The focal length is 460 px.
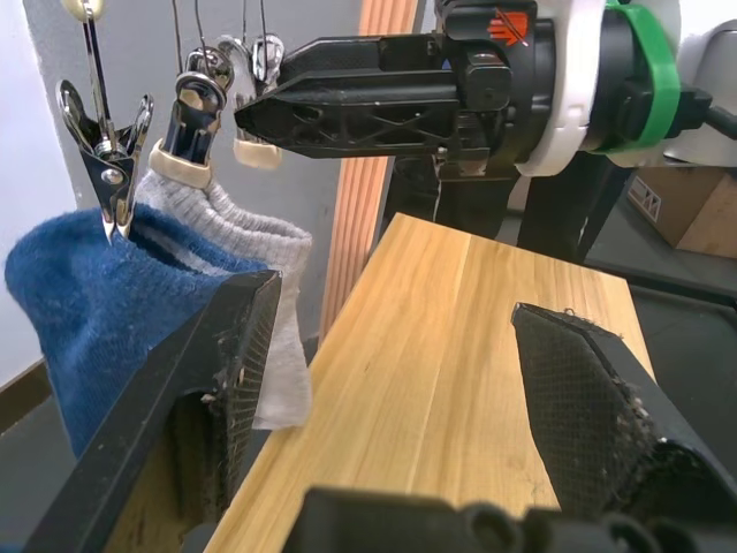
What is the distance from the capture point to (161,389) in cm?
6.1

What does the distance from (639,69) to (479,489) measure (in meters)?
0.275

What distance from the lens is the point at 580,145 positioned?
15.9 cm

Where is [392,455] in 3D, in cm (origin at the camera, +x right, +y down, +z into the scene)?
(1.7, 13.2, 33.5)

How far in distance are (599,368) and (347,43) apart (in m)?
0.135

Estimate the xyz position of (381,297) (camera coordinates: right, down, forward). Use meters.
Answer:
(0.014, 0.023, 0.491)

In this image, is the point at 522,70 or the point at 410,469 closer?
the point at 522,70

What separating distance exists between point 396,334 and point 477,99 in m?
0.324

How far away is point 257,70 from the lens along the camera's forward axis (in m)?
0.144

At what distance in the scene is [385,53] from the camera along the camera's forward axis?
0.158m

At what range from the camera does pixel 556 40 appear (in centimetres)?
13.9

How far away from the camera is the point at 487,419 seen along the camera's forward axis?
1.189ft

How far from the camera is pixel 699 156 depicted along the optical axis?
164mm

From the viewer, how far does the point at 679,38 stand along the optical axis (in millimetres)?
146

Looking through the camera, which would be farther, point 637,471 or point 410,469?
point 410,469

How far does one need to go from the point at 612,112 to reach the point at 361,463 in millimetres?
276

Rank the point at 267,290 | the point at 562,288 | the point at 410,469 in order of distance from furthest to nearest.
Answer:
the point at 562,288
the point at 410,469
the point at 267,290
